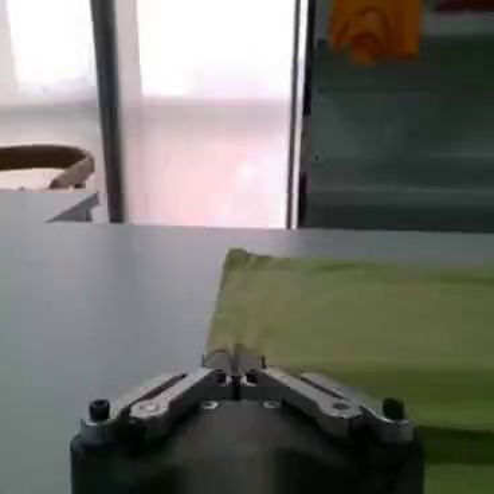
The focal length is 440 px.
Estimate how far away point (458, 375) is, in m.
0.260
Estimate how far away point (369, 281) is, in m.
0.391
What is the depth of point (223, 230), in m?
0.545
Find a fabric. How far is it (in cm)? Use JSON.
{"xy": [375, 26], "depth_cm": 90.1}
